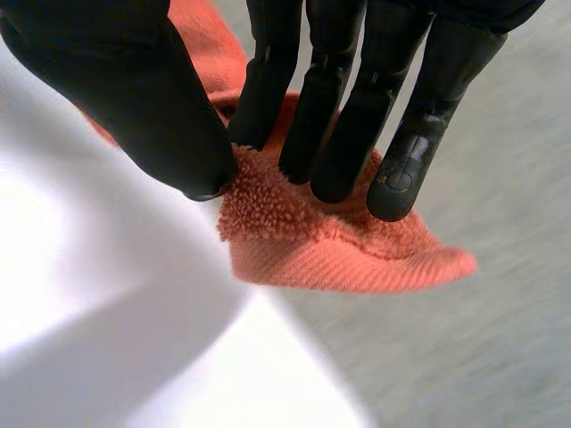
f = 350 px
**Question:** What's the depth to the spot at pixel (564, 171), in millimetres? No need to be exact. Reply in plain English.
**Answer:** Estimated at 519 mm.

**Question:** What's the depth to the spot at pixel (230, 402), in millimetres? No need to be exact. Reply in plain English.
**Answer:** Estimated at 420 mm.

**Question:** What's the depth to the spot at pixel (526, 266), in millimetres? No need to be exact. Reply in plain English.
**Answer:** Estimated at 537 mm.

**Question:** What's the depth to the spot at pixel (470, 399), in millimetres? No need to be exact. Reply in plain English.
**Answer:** Estimated at 567 mm.

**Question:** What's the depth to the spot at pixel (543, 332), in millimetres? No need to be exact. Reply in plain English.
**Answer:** Estimated at 537 mm.

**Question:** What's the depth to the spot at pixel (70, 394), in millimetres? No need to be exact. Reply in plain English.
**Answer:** Estimated at 277 mm.

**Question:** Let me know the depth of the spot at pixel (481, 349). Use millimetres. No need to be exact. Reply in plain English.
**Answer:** 559 mm, roughly.

